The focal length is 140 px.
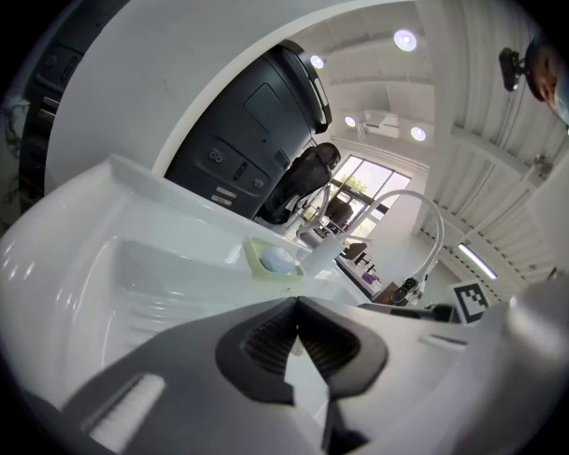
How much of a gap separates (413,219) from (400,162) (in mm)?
2199

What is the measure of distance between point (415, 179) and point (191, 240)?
6.27 m

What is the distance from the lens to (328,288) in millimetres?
408

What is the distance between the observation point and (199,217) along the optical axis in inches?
7.90

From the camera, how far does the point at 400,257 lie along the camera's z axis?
12.217 feet

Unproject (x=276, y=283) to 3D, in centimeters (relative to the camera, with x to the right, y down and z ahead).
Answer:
(-1.6, 10.2, 24.5)

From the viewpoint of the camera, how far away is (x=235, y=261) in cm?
19.5

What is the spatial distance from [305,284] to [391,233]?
5.20 metres

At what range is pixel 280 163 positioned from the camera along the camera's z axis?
2.095ft

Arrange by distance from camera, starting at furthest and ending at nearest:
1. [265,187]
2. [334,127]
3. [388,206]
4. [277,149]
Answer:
[334,127]
[388,206]
[265,187]
[277,149]

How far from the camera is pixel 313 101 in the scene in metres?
0.48

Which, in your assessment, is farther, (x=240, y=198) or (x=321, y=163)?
(x=321, y=163)

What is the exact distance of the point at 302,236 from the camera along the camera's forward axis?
1229 mm

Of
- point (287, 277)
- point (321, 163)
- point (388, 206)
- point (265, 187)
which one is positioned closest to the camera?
point (287, 277)

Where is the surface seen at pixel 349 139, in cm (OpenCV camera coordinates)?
(284.4, -392.1, 531.0)

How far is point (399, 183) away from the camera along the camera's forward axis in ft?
13.92

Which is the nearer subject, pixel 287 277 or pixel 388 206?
pixel 287 277

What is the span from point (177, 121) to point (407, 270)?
5.47m

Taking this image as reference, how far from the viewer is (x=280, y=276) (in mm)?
244

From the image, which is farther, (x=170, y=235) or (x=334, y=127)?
(x=334, y=127)

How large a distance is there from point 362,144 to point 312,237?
590.3 cm

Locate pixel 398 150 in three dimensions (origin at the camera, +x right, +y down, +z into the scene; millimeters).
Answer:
(4052, -2808, 3838)

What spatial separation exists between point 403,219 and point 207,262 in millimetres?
5589
